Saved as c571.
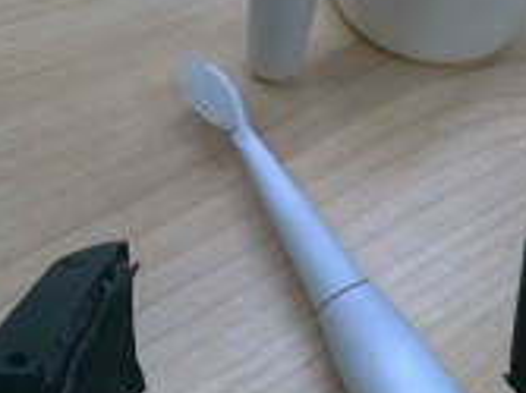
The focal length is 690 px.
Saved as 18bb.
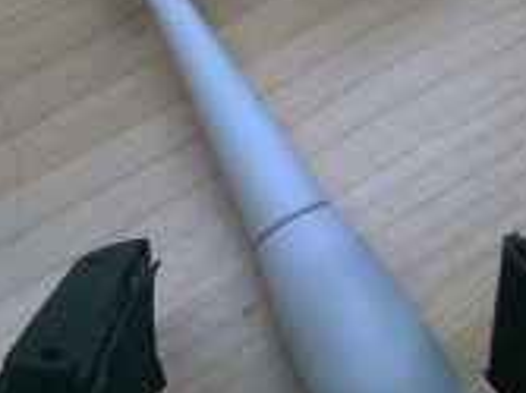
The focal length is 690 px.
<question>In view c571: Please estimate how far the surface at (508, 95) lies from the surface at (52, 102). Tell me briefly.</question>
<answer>Approximately 146 millimeters.</answer>
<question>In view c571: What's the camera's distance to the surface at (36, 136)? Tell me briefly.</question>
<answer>Roughly 202 millimeters from the viewpoint.</answer>
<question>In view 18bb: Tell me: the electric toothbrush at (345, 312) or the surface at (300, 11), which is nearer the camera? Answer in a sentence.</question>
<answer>The electric toothbrush at (345, 312) is the nearer one.</answer>
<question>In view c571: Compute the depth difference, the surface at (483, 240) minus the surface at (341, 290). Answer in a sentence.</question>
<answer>The surface at (483, 240) is 32 millimeters farther back.</answer>
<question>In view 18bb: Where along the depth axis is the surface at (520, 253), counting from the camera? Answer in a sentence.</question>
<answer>I'd estimate 94 millimeters.</answer>
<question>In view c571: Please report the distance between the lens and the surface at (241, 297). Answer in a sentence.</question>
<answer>The surface at (241, 297) sits about 184 millimeters away.</answer>
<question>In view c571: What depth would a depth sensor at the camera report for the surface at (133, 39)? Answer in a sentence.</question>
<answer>It's roughly 224 millimeters from the lens.</answer>
